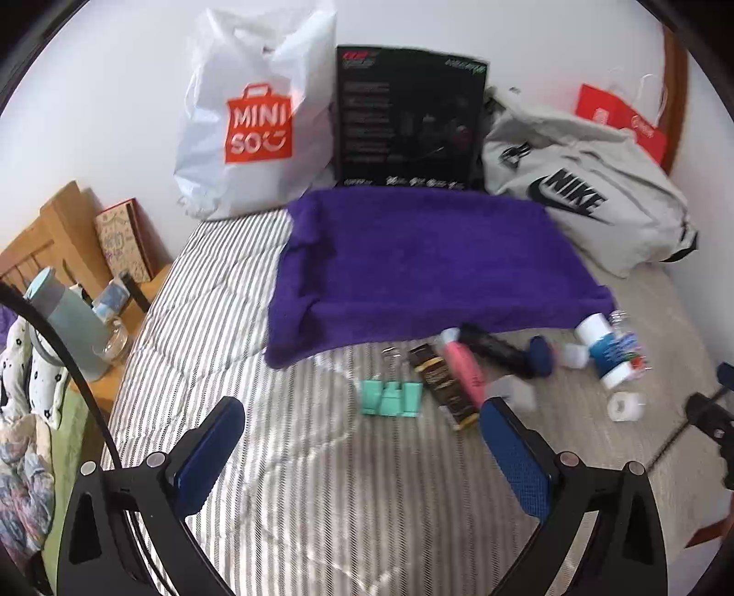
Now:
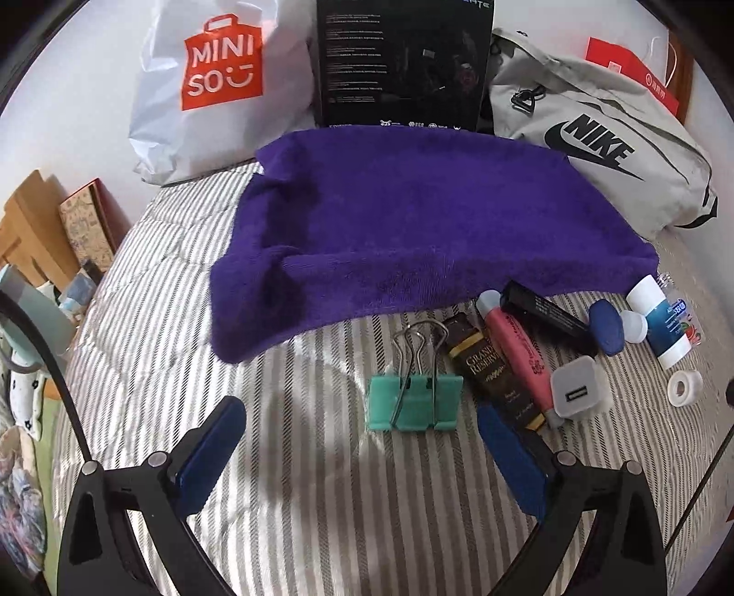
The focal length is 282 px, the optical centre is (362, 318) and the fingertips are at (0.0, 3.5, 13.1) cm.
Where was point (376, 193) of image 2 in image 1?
[379, 250]
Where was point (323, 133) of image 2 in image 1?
[340, 194]
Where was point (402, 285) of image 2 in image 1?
[392, 324]
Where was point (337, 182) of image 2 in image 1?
[349, 241]
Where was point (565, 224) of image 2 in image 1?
[531, 272]
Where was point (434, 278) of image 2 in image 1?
[415, 319]
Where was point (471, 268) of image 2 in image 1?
[444, 313]
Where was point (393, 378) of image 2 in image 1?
[377, 382]
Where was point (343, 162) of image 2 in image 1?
[355, 220]
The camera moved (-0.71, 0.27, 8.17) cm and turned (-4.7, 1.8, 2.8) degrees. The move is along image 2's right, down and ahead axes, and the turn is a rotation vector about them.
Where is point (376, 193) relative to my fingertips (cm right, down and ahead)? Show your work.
Match in image 1: (379, 250)
Lens distortion: too large to triangulate
Depth ≈ 22.0 cm
Right of the camera ≈ 1.2 cm
Down from the camera ≈ -10.5 cm
Offset = (right, down, depth) − fingertips = (1.2, -10.5, 22.0) − (0.0, 3.5, 13.1) = (1.2, -14.0, 8.9) cm
Is that point where the fingertips would close? no
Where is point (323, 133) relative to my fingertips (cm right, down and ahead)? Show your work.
Match in image 1: (340, 194)
Lens distortion: too large to triangulate
Depth ≈ 24.2 cm
Right of the camera ≈ -4.0 cm
Down from the camera ≈ -19.0 cm
Offset = (right, down, depth) − fingertips = (-4.0, -19.0, 24.2) − (0.0, 3.5, 13.1) = (-4.0, -22.5, 11.1) cm
Is that point where the fingertips would close? no
